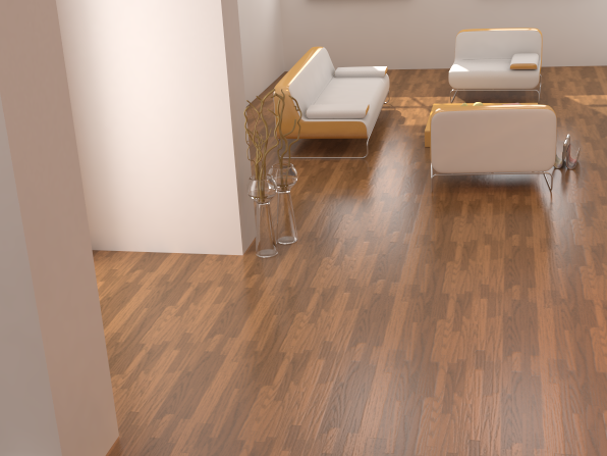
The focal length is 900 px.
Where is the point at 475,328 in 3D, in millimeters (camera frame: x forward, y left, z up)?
(4955, -928, -544)

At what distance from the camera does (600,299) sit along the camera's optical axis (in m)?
5.20

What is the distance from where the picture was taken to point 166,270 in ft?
19.4

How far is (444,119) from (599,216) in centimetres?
130

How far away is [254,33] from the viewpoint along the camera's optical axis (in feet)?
33.6

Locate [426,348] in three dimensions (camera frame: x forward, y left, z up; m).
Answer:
(4.78, -0.64, -0.63)

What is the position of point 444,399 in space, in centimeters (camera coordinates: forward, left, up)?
(433, -66, -81)

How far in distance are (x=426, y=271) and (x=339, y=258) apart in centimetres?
60

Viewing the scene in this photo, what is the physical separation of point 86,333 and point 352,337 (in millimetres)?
1644

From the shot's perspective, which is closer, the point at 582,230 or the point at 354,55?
the point at 582,230

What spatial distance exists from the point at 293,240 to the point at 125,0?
1.95 m

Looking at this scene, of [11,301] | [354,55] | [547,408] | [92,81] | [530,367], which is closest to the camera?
[11,301]

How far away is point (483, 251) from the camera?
592 centimetres

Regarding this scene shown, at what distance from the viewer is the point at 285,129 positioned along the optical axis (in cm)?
797

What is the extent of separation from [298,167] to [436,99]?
8.62 ft

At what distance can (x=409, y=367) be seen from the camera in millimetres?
4611

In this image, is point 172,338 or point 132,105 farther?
point 132,105

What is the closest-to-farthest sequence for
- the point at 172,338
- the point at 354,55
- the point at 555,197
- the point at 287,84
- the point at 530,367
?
the point at 530,367, the point at 172,338, the point at 555,197, the point at 287,84, the point at 354,55

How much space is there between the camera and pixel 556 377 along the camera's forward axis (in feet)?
14.6

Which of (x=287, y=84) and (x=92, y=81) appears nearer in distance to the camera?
(x=92, y=81)

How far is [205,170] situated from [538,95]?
4646 millimetres

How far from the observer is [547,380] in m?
4.44

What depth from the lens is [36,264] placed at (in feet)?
11.1
